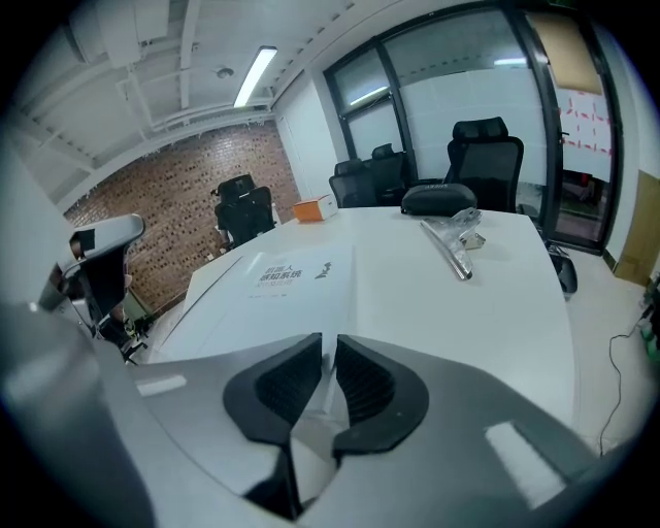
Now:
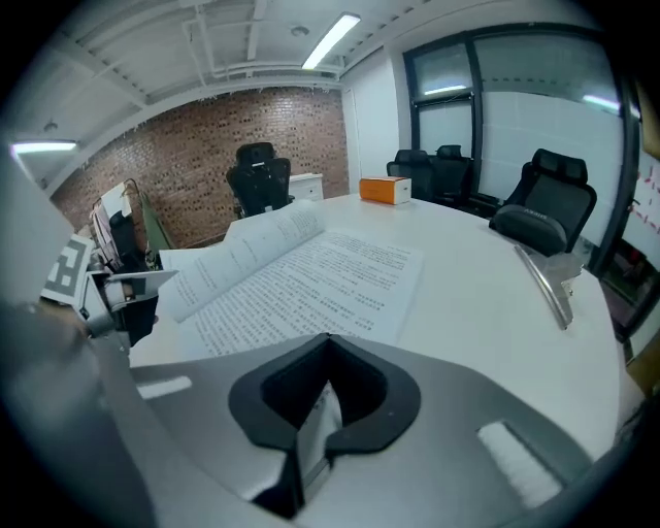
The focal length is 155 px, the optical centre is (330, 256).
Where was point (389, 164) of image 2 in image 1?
[331, 179]
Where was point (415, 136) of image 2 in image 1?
[349, 146]
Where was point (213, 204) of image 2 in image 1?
[178, 257]
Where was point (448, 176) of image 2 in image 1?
[386, 174]
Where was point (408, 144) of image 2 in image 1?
[345, 156]
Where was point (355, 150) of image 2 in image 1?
[300, 172]
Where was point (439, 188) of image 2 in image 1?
[381, 187]
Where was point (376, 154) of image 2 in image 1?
[319, 172]
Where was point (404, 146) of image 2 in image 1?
[341, 159]
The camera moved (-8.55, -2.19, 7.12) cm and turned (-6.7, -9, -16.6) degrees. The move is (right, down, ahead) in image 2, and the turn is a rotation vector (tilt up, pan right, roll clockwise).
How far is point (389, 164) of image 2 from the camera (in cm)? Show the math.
Match in image 1: (331, 179)
Lens distortion: too large to triangulate
Depth by eye ~ 143.5 cm
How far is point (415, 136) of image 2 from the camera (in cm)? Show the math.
Match in image 1: (349, 146)
Lens distortion: too large to triangulate
Depth by eye ~ 171.8 cm
